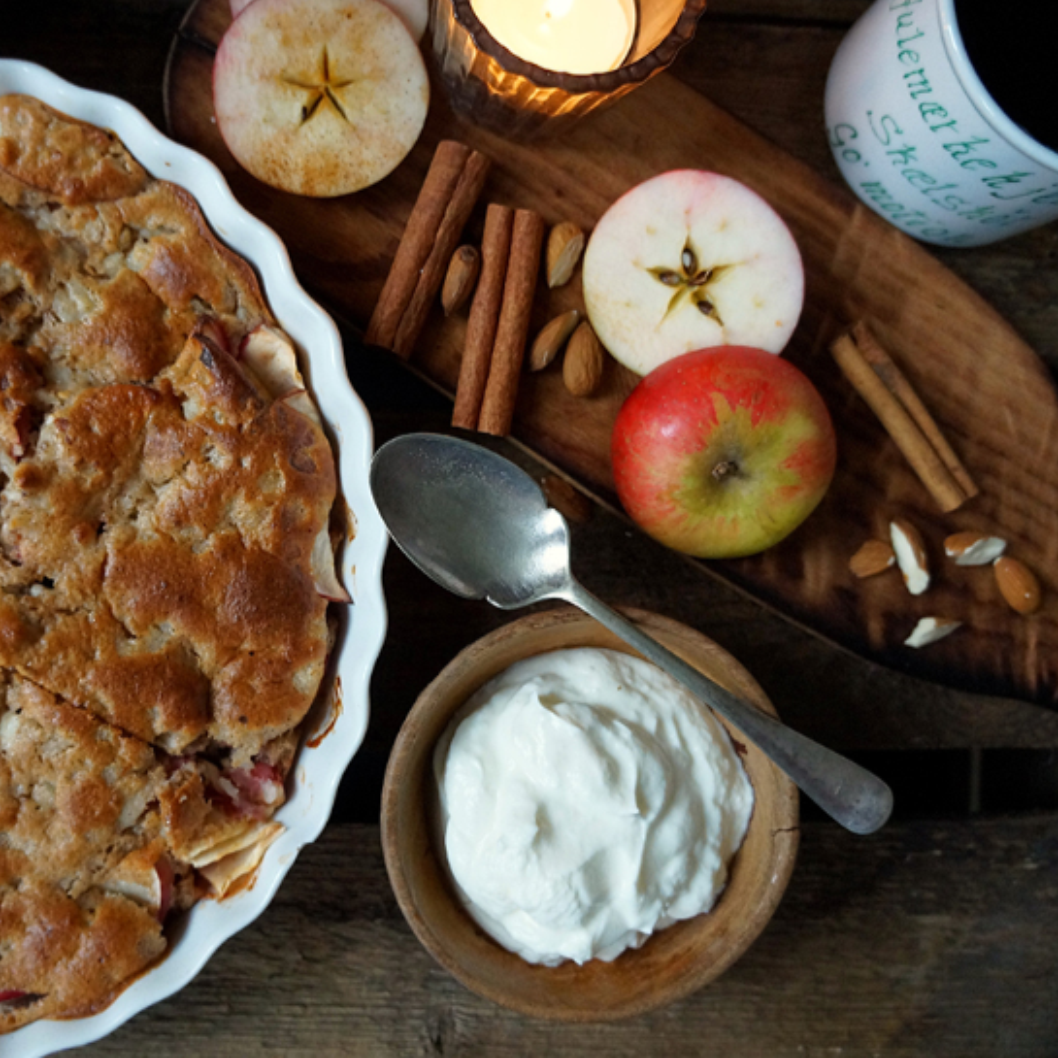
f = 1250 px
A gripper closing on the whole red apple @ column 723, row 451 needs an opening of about 0.068 m.
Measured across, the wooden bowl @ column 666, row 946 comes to 0.127 m.
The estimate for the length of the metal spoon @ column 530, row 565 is 0.192 m.
